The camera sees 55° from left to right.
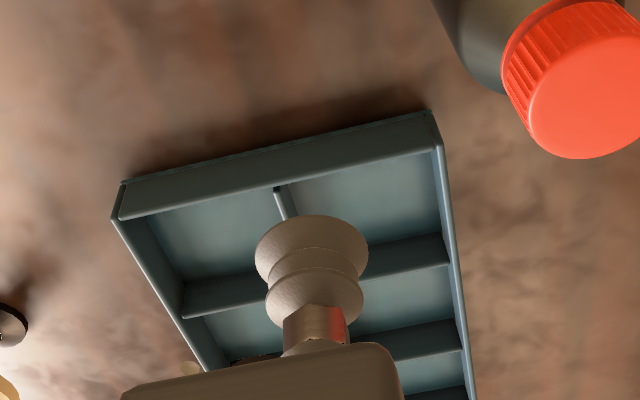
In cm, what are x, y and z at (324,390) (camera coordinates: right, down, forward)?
(0.0, 1.9, 6.2)

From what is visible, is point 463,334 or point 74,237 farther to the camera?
point 463,334

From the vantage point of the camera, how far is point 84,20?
10.15 inches

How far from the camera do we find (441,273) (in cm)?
36.7

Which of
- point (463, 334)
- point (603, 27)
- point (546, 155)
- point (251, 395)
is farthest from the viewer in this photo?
point (463, 334)

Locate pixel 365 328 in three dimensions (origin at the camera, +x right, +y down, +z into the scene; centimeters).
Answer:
(2.9, 8.3, 39.6)

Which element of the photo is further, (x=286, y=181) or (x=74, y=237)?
(x=74, y=237)

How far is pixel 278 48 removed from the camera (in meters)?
0.271

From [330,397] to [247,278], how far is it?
293 millimetres

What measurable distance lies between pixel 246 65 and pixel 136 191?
84 mm

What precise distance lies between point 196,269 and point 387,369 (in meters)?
0.301

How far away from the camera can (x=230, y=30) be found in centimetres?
26.4

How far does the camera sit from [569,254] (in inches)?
14.45

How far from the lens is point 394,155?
27.5 cm

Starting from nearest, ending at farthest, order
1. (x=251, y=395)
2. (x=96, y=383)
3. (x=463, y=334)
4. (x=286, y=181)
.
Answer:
(x=251, y=395)
(x=286, y=181)
(x=463, y=334)
(x=96, y=383)

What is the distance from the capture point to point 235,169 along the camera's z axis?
11.61 inches

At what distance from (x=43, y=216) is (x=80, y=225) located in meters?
0.019

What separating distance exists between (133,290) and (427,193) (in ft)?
0.596

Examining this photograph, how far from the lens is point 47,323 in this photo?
380 mm

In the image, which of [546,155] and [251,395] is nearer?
[251,395]

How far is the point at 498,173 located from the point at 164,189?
172 millimetres

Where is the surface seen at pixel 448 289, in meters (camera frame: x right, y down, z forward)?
(0.079, 0.055, 0.376)

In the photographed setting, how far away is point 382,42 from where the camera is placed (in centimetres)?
27.2
